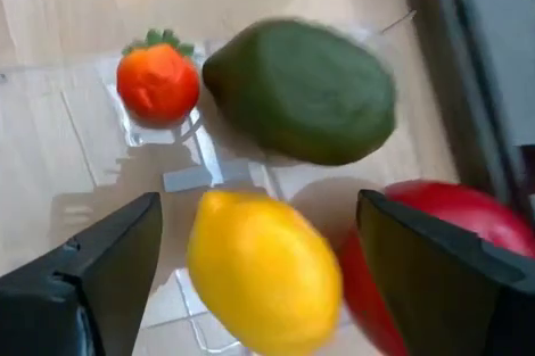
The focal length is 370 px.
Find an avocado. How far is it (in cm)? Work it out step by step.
Position in the image: (303, 88)
Opposite edges: (230, 40), (382, 145)
Size in the image = √((382 − 230)² + (145 − 40)²) = 185 px
Actual size ≈ 6.8 cm
Depth = focal length × actual size / size in the image = 370 × 6.8 / 185 = 13.6 cm
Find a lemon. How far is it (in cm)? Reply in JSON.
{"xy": [264, 270], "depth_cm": 11.2}
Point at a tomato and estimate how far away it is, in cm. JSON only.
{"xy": [480, 217], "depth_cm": 11.5}
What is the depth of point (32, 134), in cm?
15.9
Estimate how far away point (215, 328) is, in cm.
16.6
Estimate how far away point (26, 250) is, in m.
0.155
